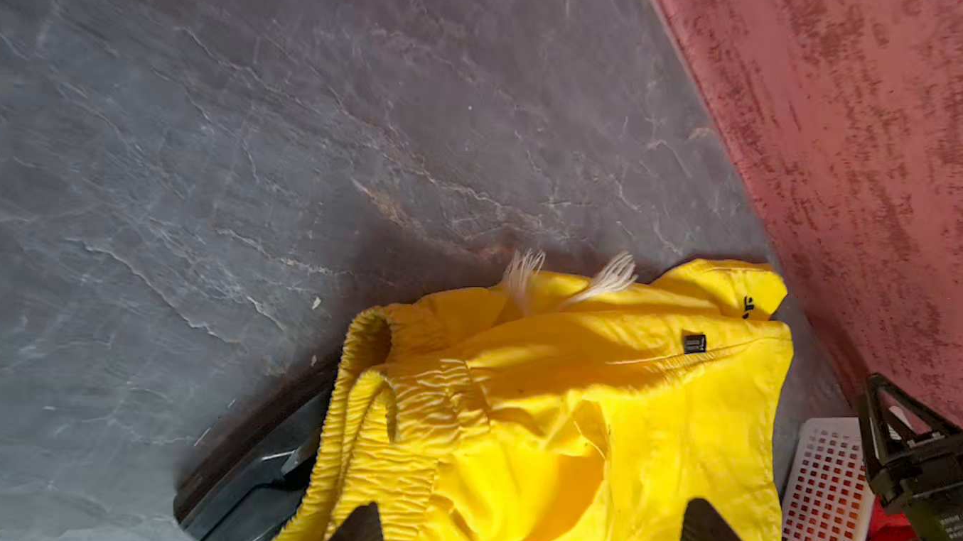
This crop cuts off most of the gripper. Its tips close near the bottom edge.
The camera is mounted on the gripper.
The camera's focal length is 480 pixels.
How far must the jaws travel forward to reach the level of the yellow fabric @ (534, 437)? 11.3 cm
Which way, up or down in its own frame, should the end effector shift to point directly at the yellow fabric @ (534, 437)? down
